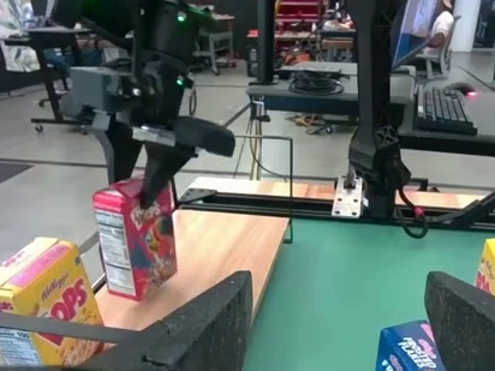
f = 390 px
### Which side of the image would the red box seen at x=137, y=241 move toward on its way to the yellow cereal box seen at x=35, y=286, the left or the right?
Left

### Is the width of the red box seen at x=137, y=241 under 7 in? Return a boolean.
True

